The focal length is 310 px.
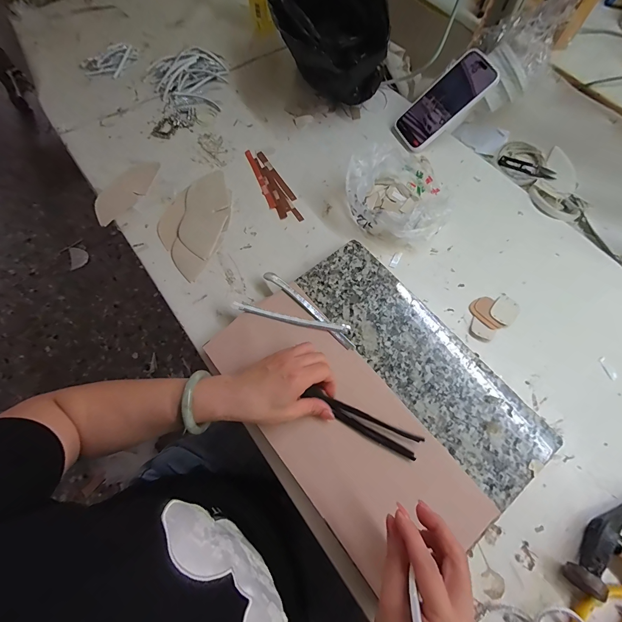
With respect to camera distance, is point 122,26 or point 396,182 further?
point 122,26

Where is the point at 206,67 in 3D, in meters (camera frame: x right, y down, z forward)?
(-0.224, -0.524, 0.677)

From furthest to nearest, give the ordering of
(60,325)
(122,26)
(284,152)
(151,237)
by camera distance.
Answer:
(60,325)
(122,26)
(284,152)
(151,237)

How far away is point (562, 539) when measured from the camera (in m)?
0.362

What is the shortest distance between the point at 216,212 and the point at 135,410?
0.345 metres

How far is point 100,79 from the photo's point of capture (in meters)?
0.685

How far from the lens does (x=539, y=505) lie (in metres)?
0.377

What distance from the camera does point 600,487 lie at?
38.4 centimetres

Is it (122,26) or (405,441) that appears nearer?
(405,441)

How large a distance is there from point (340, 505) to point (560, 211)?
1.967 feet

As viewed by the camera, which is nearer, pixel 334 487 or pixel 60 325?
pixel 334 487

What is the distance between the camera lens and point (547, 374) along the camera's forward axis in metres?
0.436

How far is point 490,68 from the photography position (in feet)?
1.729

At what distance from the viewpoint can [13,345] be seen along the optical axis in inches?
47.58

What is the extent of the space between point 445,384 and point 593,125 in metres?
0.529

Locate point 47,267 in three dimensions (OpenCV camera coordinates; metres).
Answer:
(-1.117, -0.185, 1.334)

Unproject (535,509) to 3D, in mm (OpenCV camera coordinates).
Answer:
(269, 237, 376)

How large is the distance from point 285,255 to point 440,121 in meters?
0.374

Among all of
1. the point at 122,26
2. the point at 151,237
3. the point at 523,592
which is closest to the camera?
the point at 523,592

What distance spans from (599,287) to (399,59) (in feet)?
2.031

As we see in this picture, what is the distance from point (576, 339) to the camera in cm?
45.4

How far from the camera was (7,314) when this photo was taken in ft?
4.030

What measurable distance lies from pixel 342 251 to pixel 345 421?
24.8cm
